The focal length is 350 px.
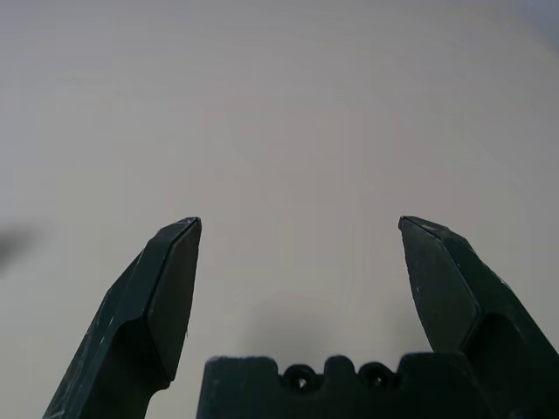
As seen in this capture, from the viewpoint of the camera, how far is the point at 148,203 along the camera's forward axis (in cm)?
26.3

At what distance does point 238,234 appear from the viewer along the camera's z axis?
0.776ft

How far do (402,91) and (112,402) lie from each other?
423mm

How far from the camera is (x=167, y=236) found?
9.9 centimetres

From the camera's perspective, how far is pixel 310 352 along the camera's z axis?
0.571 ft

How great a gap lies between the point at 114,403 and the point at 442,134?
0.343m

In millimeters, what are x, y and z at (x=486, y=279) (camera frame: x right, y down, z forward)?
(51, 17, 81)

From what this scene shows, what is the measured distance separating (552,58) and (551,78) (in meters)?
0.084

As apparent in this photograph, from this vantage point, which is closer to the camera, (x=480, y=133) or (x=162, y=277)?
(x=162, y=277)

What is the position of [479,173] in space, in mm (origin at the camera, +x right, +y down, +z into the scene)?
(170, -30, 283)

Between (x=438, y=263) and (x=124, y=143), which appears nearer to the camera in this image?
(x=438, y=263)

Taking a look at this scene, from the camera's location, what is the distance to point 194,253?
0.112m

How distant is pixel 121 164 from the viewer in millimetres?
302

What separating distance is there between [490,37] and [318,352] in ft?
1.992

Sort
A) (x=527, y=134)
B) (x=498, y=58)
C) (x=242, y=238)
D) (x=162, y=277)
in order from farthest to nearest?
(x=498, y=58)
(x=527, y=134)
(x=242, y=238)
(x=162, y=277)

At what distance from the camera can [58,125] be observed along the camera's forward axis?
1.176 ft

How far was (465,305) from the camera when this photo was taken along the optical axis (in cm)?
8.0

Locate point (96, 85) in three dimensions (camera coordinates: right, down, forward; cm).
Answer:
(-22.6, -15.8, 43.7)

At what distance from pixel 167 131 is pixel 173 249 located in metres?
0.275

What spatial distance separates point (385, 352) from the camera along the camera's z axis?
17.3 cm

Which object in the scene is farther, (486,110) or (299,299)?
(486,110)

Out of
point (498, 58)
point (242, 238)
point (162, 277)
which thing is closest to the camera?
point (162, 277)

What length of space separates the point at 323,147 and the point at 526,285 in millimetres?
186
